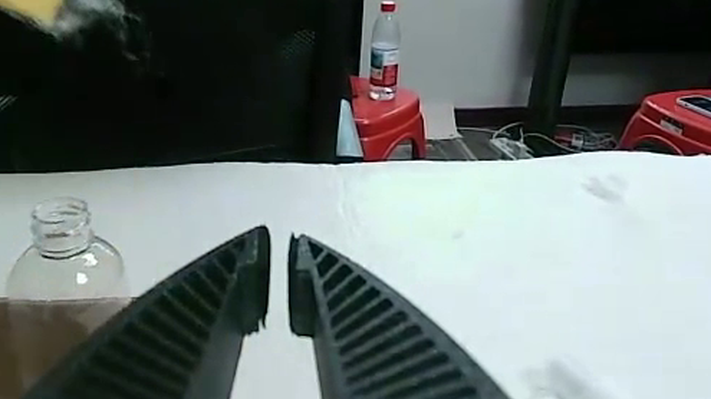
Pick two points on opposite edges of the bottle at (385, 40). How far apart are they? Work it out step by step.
Physical size ≈ 21.8 cm
Opposite edges: (383, 100), (387, 2)
Apparent size = sqrt((387 - 383)^2 + (100 - 2)^2) = 98 px
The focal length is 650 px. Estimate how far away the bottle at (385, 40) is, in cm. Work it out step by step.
Distance = focal length * physical size / apparent size = 650 * 21.8 / 98 = 144.6 cm
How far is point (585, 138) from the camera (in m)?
2.270
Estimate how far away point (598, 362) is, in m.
0.315
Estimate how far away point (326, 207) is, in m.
0.439
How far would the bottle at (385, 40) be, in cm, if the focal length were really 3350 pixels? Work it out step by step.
Distance = focal length * physical size / apparent size = 3350 * 21.8 / 98 = 745.2 cm
